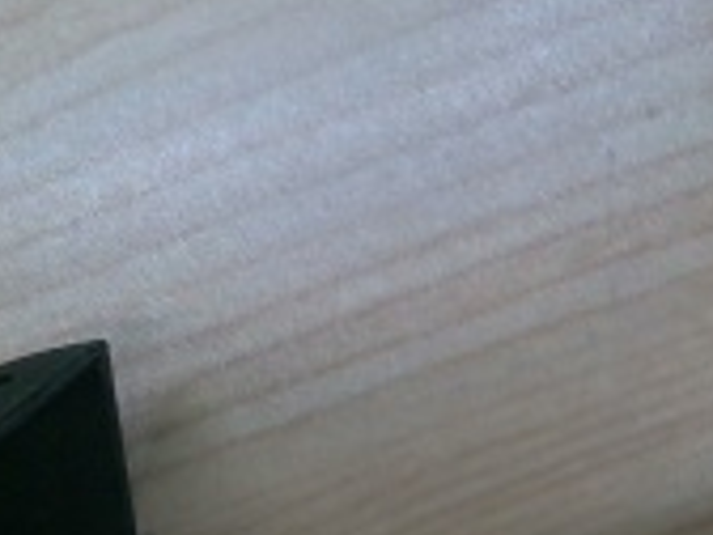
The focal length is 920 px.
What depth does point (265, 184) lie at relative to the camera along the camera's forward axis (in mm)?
104

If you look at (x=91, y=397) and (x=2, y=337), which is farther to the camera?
(x=2, y=337)

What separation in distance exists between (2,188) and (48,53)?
0.016 metres

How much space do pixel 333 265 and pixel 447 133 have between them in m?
0.019

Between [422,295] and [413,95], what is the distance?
0.023 m

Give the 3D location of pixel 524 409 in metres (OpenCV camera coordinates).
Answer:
(0.018, 0.015, 0.095)

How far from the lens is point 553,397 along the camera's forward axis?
0.313 ft

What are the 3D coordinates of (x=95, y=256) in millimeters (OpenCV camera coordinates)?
(-28, -1, 105)

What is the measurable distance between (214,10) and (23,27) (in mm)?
22

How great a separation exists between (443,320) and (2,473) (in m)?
0.046

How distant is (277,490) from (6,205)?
4.4 centimetres

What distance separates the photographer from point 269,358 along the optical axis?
0.100 meters

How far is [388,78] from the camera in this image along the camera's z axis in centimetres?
10.5

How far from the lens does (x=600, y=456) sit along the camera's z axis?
9.3 cm

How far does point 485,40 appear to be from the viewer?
0.342ft

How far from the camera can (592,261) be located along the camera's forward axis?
0.320 ft

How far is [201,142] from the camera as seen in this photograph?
106 mm

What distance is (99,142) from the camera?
0.354 ft

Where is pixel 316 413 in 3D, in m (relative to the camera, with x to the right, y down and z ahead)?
(-0.004, 0.016, 0.098)
